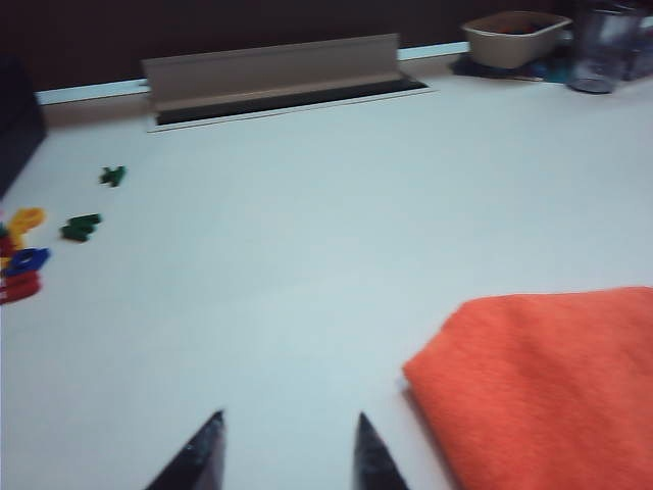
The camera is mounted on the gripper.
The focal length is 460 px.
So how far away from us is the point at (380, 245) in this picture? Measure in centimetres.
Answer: The depth is 35.5 centimetres.
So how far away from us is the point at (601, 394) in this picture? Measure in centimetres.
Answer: The depth is 21.5 centimetres.
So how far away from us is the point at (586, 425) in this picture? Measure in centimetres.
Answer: The depth is 20.5 centimetres.
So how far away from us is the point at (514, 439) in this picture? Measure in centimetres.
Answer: The depth is 20.6 centimetres.
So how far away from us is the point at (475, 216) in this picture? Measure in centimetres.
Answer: The depth is 38.5 centimetres.
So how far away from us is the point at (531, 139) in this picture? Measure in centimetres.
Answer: The depth is 50.7 centimetres.
